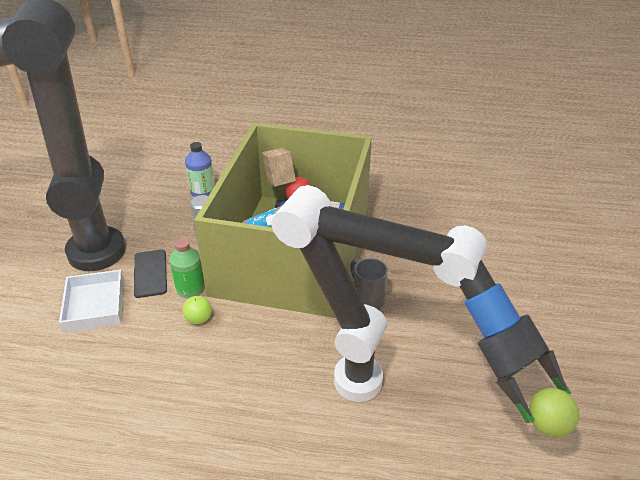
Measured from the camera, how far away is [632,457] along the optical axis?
1.080 metres

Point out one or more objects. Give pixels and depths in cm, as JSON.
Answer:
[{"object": "bottle", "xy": [199, 171], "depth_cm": 160.6}, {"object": "tray", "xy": [92, 301], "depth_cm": 136.3}]

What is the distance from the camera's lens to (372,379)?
116.4cm

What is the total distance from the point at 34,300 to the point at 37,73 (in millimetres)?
516

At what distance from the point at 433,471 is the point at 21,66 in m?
1.033

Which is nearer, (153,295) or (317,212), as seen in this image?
(317,212)

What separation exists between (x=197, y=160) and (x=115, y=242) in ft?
0.988

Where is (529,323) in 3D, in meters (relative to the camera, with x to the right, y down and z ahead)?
(0.345, 0.137, 1.008)

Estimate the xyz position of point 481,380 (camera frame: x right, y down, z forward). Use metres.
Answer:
(0.318, 0.276, 1.205)

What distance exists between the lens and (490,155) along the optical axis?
5.987 feet

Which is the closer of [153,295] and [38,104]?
[38,104]

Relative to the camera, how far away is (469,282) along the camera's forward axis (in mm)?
1011

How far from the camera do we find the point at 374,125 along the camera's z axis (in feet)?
6.425

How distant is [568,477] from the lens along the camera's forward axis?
105.2cm

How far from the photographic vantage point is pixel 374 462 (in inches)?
42.23

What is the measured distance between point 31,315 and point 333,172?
777mm

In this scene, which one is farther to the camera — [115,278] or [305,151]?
[305,151]

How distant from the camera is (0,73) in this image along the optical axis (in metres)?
2.242
